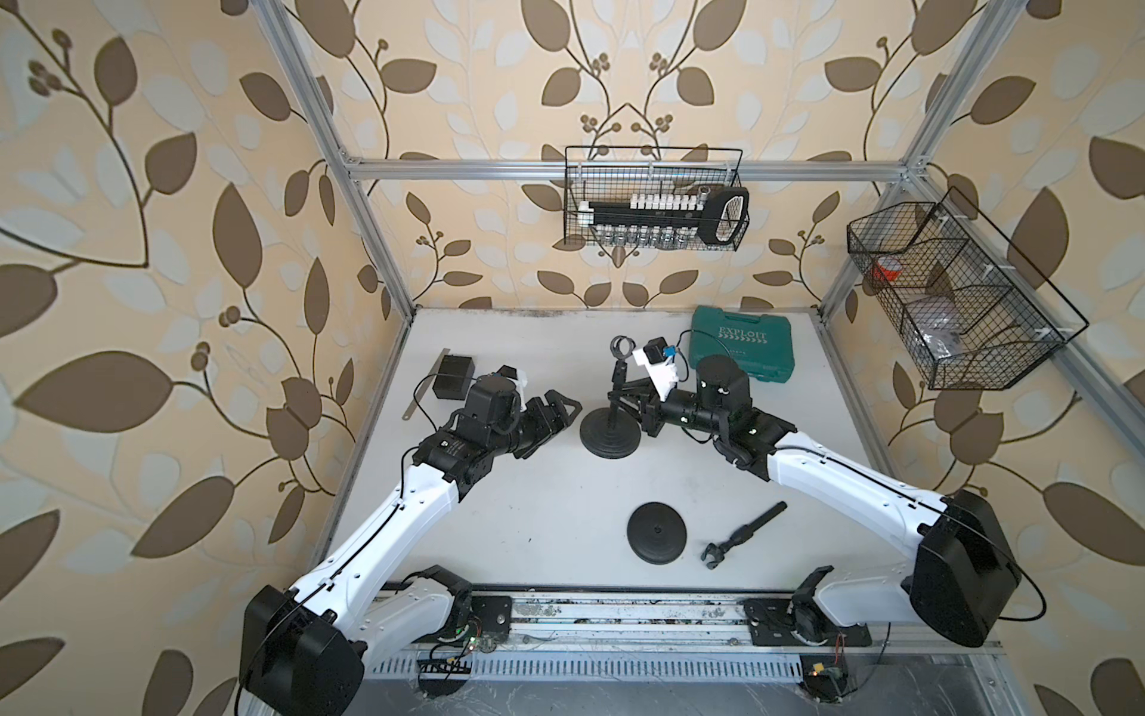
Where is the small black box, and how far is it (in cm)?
(453, 369), 106.1 cm
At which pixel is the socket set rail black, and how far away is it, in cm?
(644, 219), 86.0 cm
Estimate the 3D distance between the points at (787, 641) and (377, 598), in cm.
65.5
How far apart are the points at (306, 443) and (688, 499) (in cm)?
76.1
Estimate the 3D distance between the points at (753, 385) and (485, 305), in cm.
75.2
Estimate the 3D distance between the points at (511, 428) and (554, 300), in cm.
66.9
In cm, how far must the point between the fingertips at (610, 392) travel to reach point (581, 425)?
9.9
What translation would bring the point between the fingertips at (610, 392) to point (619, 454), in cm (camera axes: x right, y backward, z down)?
1.5, -0.7, 10.6
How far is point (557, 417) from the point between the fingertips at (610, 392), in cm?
11.0
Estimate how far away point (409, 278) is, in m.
1.187
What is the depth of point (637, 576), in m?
0.824
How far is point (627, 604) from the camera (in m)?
0.778
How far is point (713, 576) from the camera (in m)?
0.803
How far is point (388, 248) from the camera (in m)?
1.113
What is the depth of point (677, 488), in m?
0.909
